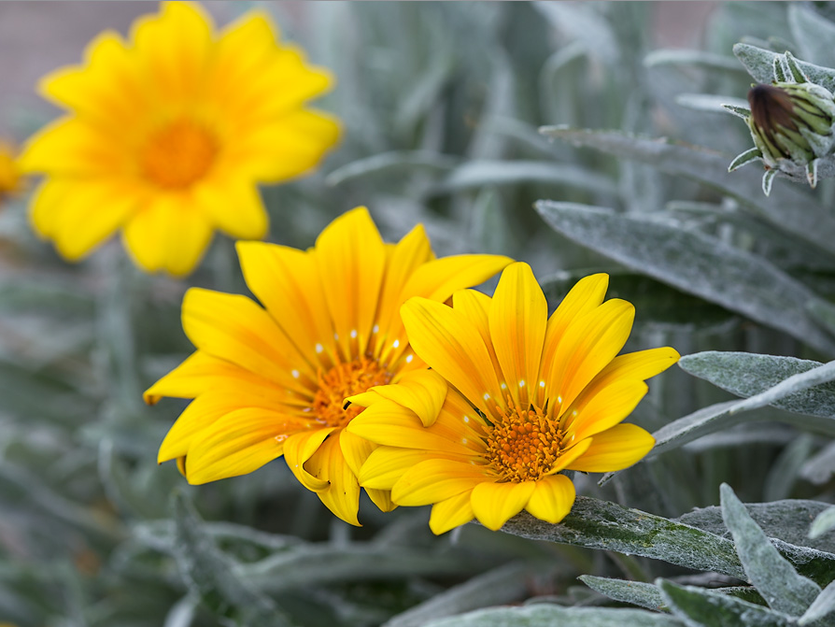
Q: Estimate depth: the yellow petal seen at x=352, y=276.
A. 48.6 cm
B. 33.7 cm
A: B.
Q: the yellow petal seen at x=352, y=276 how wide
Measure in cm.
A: 1.4 cm
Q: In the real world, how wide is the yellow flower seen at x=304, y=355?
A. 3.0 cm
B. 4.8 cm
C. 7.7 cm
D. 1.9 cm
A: C.
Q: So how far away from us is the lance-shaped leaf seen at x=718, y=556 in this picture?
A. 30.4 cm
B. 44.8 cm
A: A.
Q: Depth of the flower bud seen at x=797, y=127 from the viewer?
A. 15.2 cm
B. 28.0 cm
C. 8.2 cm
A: B.
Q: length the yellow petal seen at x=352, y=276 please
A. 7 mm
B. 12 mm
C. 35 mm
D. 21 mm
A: C.
